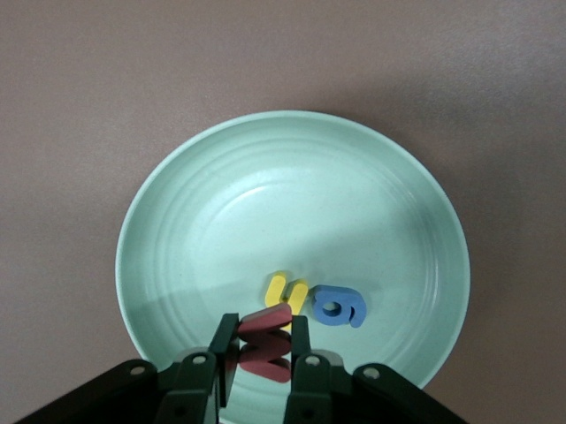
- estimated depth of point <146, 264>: 20.9 cm
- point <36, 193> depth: 21.5 cm
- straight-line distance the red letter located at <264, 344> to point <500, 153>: 16.9 cm
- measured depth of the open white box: Not in frame
